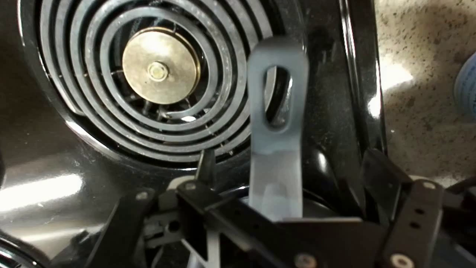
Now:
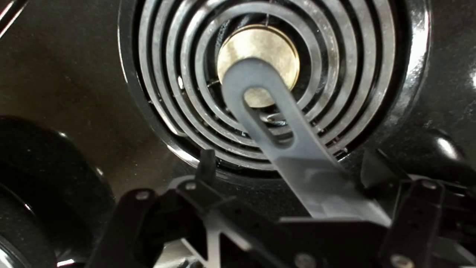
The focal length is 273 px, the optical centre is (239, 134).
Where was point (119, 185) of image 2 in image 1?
[7, 151]
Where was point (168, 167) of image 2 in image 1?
[64, 142]
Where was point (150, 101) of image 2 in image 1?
[49, 74]
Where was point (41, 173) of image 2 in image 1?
out of view
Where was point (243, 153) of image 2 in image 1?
[140, 141]
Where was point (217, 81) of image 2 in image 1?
[120, 71]
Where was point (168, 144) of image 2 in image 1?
[66, 120]
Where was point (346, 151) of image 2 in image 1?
[231, 154]
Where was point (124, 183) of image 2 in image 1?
[11, 150]
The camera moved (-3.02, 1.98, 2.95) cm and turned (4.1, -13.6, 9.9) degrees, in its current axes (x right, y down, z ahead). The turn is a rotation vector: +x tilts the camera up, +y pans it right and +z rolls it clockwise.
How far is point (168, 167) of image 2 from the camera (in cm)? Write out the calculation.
Same point in image 1: (64, 142)
Lens distortion: small
Corrected for the turn = (64, 142) rotated by (-4.1, 13.6, -9.9) degrees = (148, 181)
Parallax in x = 148 - 168 = -20 px
Pixels from centre = 148 - 239 = -91 px
Depth = (focal length · move right - pixels from centre · move ahead) / parallax = (273 · (-3.02) - (-91) · 2.95) / (-20) = (-824.46 - (-268.45)) / (-20) = -556.01 / (-20) = 27.8 cm
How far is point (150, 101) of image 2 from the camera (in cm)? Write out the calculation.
Same point in image 1: (49, 74)
Lens distortion: small
Corrected for the turn = (49, 74) rotated by (-4.1, 13.6, -9.9) degrees = (129, 124)
Parallax in y = 124 - 101 = 23 px
Pixels from centre = 124 - 134 = -10 px
Depth = (focal length · move down - pixels from centre · move ahead) / parallax = (273 · 1.98 - (-10) · 2.95) / 23 = (540.54 - (-29.5)) / 23 = 570.04 / 23 = 24.8 cm
